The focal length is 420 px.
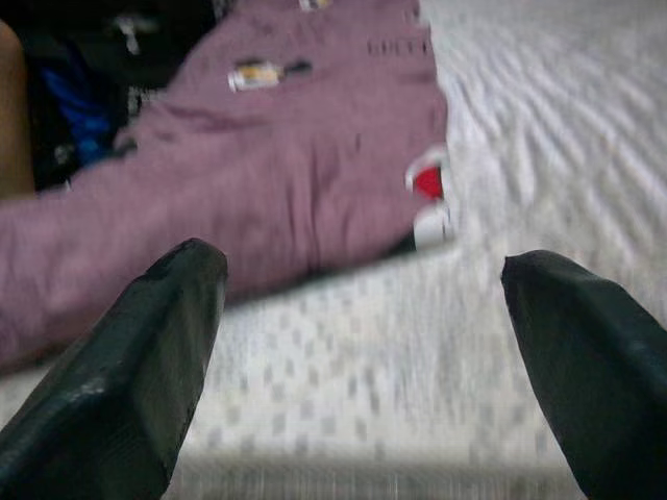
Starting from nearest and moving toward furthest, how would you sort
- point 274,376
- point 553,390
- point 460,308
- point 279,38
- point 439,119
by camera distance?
point 553,390
point 274,376
point 460,308
point 439,119
point 279,38

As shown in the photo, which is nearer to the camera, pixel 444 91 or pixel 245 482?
pixel 245 482

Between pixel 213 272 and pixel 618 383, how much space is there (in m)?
0.076

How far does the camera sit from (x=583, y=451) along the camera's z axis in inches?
2.85

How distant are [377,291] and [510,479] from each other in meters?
0.140

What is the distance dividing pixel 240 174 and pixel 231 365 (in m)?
0.131

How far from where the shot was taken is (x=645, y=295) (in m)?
0.289

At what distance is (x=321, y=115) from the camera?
20.38 inches

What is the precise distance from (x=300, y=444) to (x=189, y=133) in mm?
406

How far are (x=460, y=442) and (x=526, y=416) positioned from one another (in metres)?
0.041

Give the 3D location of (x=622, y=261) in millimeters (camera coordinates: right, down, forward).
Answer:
(216, 12, 315)

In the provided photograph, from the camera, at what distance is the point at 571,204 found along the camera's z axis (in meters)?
0.375

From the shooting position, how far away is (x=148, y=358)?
0.062 meters

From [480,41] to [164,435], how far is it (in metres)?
0.867

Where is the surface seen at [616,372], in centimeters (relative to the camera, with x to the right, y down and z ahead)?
(4.2, 1.9, 6.2)

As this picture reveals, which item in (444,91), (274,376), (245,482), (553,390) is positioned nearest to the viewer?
(553,390)

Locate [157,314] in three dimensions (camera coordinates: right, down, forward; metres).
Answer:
(-0.028, 0.011, 0.067)

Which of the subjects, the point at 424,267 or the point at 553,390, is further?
the point at 424,267

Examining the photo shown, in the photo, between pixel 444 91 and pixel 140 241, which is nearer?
pixel 140 241

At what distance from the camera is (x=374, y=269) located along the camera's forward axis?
0.325 meters

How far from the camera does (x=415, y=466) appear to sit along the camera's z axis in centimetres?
21.1

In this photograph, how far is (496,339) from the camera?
0.268 meters

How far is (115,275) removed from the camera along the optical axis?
0.843 feet
